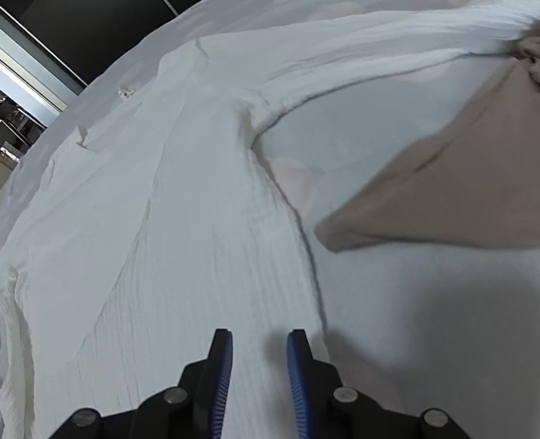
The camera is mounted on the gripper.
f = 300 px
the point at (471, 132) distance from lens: 0.154m
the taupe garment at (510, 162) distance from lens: 0.137m
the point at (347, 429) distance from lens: 0.062m
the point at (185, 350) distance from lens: 0.171m
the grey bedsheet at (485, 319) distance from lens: 0.111m
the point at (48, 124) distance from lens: 2.424m
